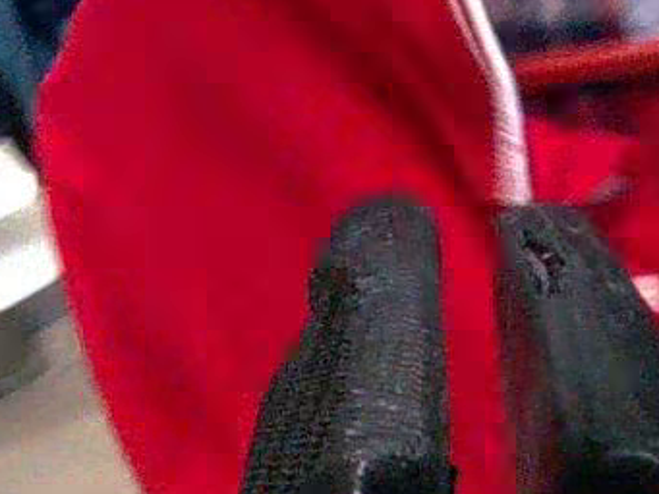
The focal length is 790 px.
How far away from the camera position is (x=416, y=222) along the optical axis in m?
0.086

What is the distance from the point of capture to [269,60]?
0.560 ft

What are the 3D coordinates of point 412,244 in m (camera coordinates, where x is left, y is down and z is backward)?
(-0.009, 0.000, -0.081)

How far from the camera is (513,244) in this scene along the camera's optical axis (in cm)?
8.3

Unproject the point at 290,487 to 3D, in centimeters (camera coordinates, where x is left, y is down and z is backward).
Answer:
(0.3, 1.8, -6.1)

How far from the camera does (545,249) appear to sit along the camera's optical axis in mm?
79

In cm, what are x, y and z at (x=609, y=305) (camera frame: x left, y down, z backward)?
(-2.6, 0.5, -7.1)

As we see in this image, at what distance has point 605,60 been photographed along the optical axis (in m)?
0.152

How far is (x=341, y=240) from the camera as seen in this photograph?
83mm

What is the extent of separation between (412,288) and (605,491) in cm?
2.4

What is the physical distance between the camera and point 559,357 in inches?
2.65

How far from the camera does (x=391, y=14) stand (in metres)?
0.150

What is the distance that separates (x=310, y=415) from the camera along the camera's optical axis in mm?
64
